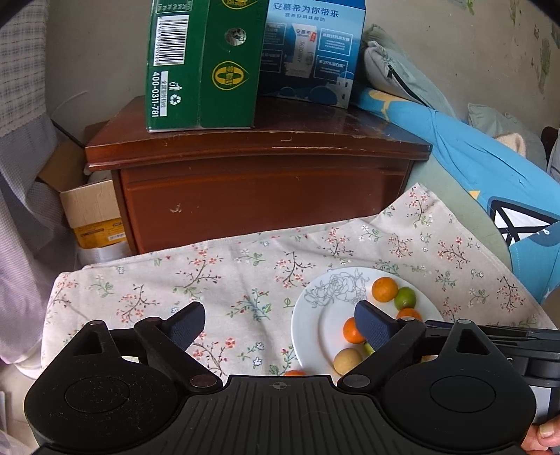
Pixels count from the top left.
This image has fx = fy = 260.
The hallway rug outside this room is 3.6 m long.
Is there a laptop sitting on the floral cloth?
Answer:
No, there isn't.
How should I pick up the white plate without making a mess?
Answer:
Keep it level so nothing rolls off.
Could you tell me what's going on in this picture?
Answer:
A black gripper hovers over a white plate of small round fruit-like items on a floral cloth, with a dark brown wooden piece of furniture holding boxes behind it.
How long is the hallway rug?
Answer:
3.6 m
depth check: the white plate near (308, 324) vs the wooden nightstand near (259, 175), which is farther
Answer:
The wooden nightstand
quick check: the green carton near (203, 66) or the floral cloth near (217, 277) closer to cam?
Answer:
The green carton
